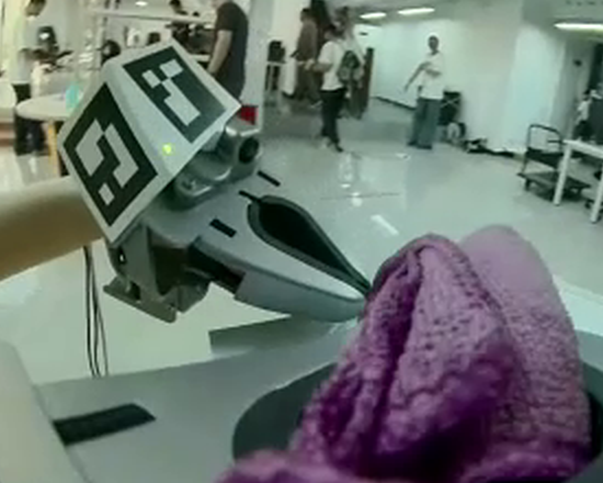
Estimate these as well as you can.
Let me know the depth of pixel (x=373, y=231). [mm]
2535 mm
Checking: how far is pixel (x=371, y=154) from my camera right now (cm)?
424.2 cm
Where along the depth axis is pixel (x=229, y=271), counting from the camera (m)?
0.196 m
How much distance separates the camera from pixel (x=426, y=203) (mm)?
2964 mm
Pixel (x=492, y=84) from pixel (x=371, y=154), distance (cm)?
247.3 cm
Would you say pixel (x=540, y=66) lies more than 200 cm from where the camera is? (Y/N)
Y
